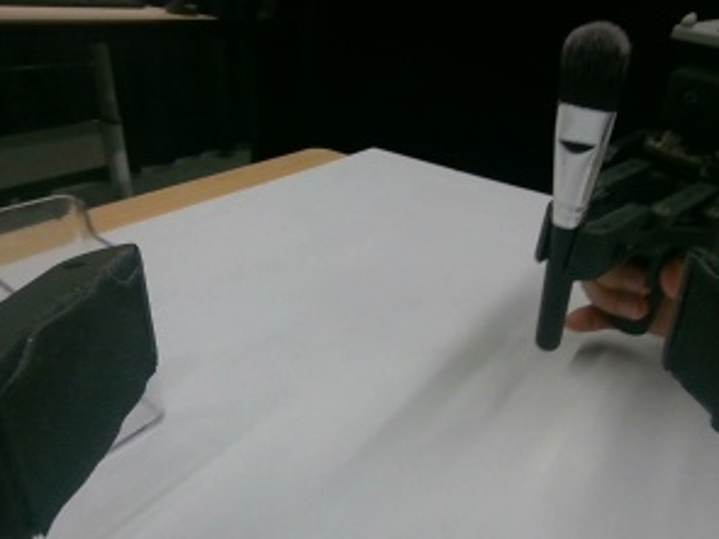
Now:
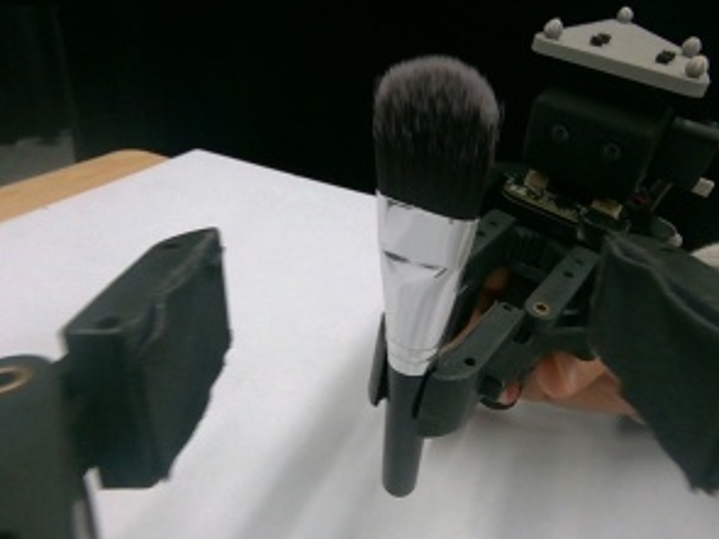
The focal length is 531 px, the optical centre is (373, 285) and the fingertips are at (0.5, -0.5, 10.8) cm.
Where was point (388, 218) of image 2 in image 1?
[563, 119]
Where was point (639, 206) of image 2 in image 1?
out of view
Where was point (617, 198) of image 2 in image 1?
out of view
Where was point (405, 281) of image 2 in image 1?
[571, 158]
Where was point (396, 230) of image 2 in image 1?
[568, 125]
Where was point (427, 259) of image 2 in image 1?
[585, 140]
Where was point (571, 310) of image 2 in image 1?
[689, 219]
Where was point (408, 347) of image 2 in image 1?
[567, 205]
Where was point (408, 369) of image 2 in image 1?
[565, 223]
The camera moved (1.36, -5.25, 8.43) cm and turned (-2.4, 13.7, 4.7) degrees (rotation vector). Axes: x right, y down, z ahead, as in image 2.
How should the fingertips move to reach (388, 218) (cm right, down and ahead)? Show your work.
Same point in image 1: (563, 119)
Lens distortion: small
With the camera's turn undone = (563, 119) rotated by (2.4, -13.7, -4.7) degrees = (416, 94)
Disparity in y = 94 − 218 = -124 px
Pixels from centre = 94 − 285 = -191 px
Depth = (focal length × move down − pixels from centre × move ahead) / disparity = (531 × (-5.25) − (-191) × 8.43) / (-124) = (-2787.75 − (-1610.13)) / (-124) = -1177.62 / (-124) = 9.5 cm
Right of the camera = (x − centre x) × depth / focal length = (388 − 373) × 9.5 / 531 = 0.3 cm
Down from the camera = (y − centre y) × depth / focal length = (218 − 285) × 9.5 / 531 = -1.2 cm
Offset = (right, down, depth) − fingertips = (0.3, -1.2, 9.5) − (0.5, -0.5, 10.8) = (-0.2, -0.7, -1.3) cm
Between the fingers? maybe
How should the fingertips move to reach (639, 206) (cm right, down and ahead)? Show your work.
Same point in image 1: out of view, so can't triangulate
Estimated depth ≈ 19.9 cm
Right of the camera = (x − centre x) × depth / focal length = (639 − 373) × 19.9 / 531 = 10.0 cm
Down from the camera = (y − centre y) × depth / focal length = (206 − 285) × 19.9 / 531 = -3.0 cm
Offset = (right, down, depth) − fingertips = (10.0, -3.0, 19.9) − (0.5, -0.5, 10.8) = (9.5, -2.5, 9.1) cm
Between the fingers? no
